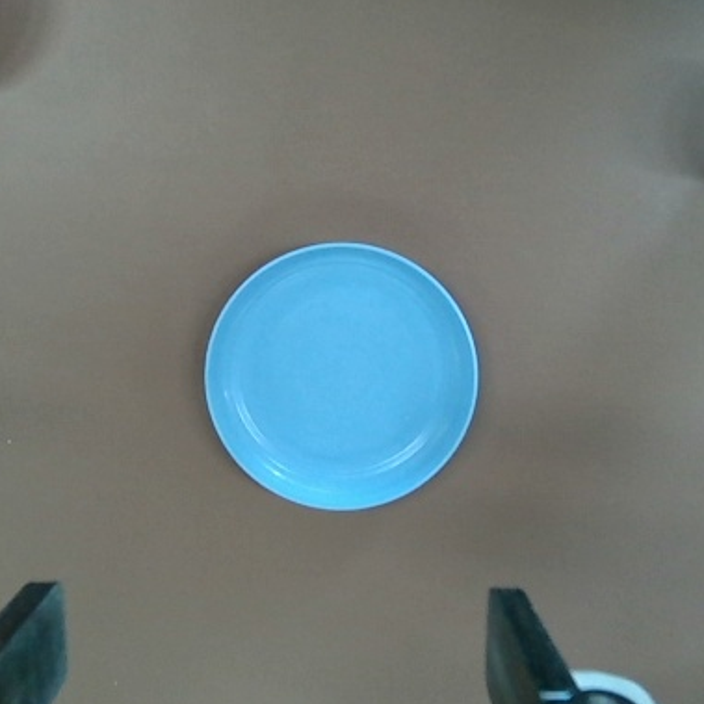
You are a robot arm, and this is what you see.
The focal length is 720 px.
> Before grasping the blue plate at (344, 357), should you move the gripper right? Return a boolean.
True
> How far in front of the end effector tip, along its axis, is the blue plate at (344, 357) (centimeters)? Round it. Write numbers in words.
Thirty-eight centimetres.
